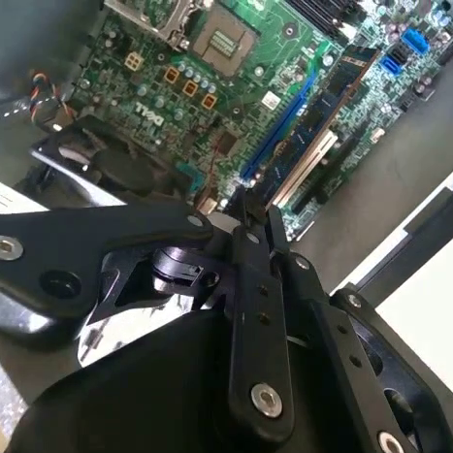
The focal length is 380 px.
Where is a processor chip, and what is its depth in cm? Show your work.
Pixel: (226, 39)
Opposite edges: (208, 63), (238, 19)
Apparent size = √((238 − 208)² + (63 − 19)²) = 53 px
True size ≈ 4.0 cm
Depth = focal length × true size / apparent size = 380 × 4.0 / 53 = 28.7 cm
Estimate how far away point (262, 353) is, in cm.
7.3
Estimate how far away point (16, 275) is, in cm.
6.6
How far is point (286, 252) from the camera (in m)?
0.132
